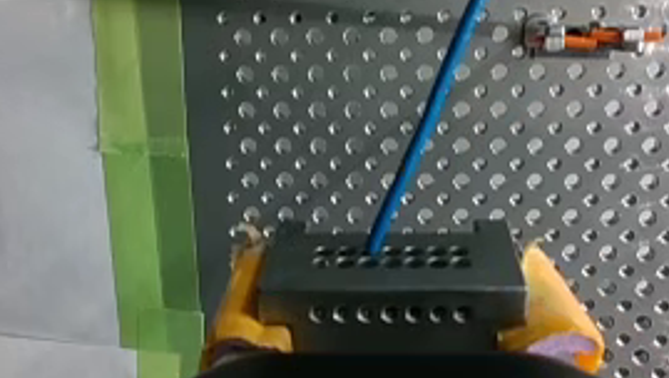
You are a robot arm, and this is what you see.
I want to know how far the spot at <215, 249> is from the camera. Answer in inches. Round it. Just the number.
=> 17
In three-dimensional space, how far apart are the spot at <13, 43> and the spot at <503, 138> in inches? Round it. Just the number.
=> 11
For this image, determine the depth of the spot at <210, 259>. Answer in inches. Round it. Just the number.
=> 17
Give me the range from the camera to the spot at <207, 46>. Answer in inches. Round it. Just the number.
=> 16
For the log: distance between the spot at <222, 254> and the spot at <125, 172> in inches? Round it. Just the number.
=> 3
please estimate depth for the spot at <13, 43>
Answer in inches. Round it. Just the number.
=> 17
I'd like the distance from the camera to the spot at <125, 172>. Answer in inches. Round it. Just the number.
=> 17
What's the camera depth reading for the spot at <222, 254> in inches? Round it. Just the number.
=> 17
